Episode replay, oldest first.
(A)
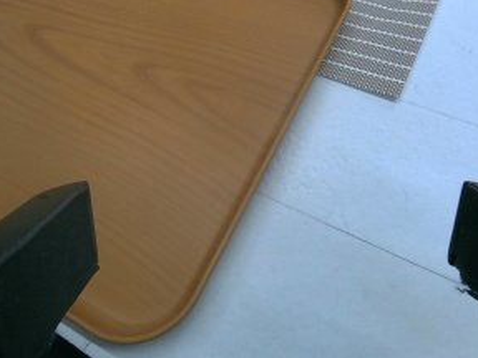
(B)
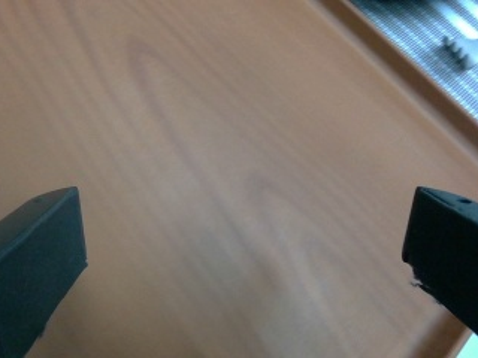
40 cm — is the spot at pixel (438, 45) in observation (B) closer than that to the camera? Yes
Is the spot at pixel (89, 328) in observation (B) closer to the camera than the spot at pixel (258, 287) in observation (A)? Yes
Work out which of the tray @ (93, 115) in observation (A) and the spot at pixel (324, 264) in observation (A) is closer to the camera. The spot at pixel (324, 264) in observation (A)
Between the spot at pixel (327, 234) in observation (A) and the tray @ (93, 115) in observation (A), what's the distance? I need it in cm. Approx. 15.7 cm
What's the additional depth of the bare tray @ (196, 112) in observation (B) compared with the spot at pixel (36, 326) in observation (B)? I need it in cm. Approx. 10.2 cm
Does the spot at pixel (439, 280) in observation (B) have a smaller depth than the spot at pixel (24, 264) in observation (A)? No
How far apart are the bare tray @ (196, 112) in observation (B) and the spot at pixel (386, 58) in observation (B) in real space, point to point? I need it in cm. Approx. 12.2 cm
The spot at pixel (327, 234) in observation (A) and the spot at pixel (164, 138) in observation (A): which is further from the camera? The spot at pixel (164, 138) in observation (A)
